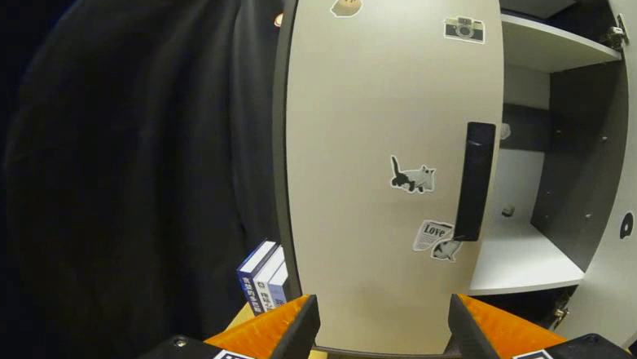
Input: Figure out whether pixel (322,308) or pixel (314,206) is nearer the camera.
Output: Pixel (314,206)
Input: In the actual world, pixel (549,320) is how far from pixel (461,95)?
Output: 55.5 centimeters
Input: How far off is pixel (410,67) from whoever took this picture?
Output: 24.9 centimeters
